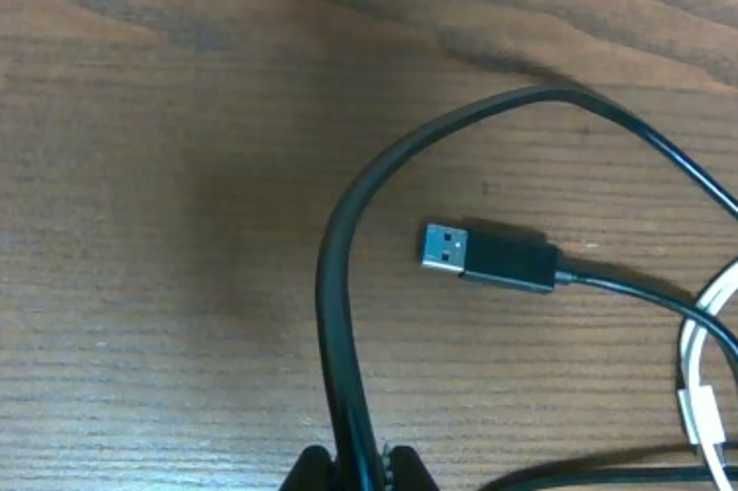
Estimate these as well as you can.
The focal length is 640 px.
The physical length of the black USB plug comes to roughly 40 mm.
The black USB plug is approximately 15 mm in width.
